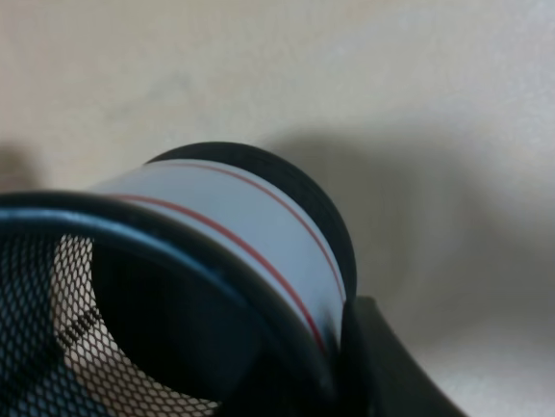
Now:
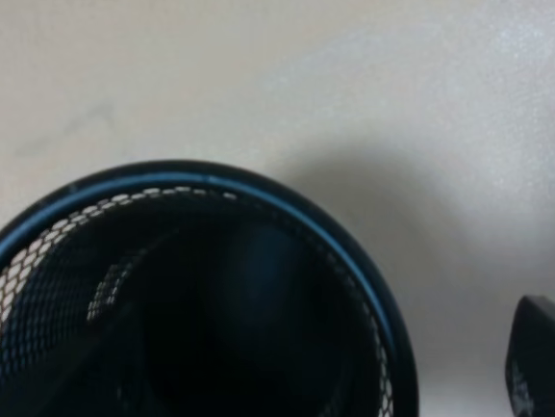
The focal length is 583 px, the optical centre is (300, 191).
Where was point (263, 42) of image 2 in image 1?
[313, 27]
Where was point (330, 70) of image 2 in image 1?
[374, 52]
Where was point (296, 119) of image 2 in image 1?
[344, 96]
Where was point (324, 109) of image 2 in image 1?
[369, 87]
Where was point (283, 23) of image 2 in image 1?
[332, 9]
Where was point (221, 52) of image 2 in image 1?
[277, 37]
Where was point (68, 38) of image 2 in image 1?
[144, 26]
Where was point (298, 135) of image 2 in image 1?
[346, 110]
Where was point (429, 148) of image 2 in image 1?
[464, 121]
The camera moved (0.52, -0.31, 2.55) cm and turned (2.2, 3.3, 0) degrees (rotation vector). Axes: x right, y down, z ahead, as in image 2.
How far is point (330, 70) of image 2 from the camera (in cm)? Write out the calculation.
Match in image 1: (374, 52)
Lens distortion: small
Corrected for the turn = (374, 52) rotated by (-2.2, -3.3, 0) degrees = (340, 76)
Disparity in x = 340 − 330 = 10 px
Pixels from centre = 340 − 300 = 40 px
Depth = (focal length × move right − pixels from centre × move ahead) ÷ disparity = (583 × 0.52 − 40 × 2.55) ÷ 10 = (303.16 − 102) ÷ 10 = 201.16 ÷ 10 = 20.1 cm
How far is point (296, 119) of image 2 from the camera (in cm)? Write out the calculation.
Match in image 1: (344, 96)
Lens distortion: small
Corrected for the turn = (344, 96) rotated by (-2.2, -3.3, 0) degrees = (310, 119)
Disparity in x = 310 − 296 = 14 px
Pixels from centre = 310 − 300 = 10 px
Depth = (focal length × move right − pixels from centre × move ahead) ÷ disparity = (583 × 0.52 − 10 × 2.55) ÷ 14 = (303.16 − 25.5) ÷ 14 = 277.66 ÷ 14 = 19.8 cm
